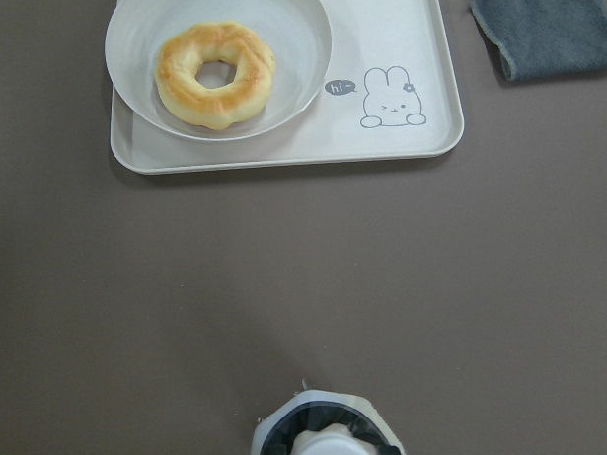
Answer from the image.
Question: how much further is the spot at [275, 88] than the spot at [214, 442] from the cam
Answer in cm.
Answer: About 8.5 cm

Question: Say the depth of the spot at [9, 96]. Answer in cm.
Answer: About 41.1 cm

Question: From this vantage point, how far off is the spot at [588, 296]? Answer in cm.
Answer: About 37.5 cm

Question: What's the camera depth reading for the spot at [237, 430]? Answer in cm.
Answer: About 33.6 cm

Question: Estimate how far from the lens the spot at [179, 88] is. Answer in cm.
Answer: About 38.2 cm

Question: From where this photo was taken, how far away is the spot at [441, 134]? Answer in cm.
Answer: About 41.3 cm

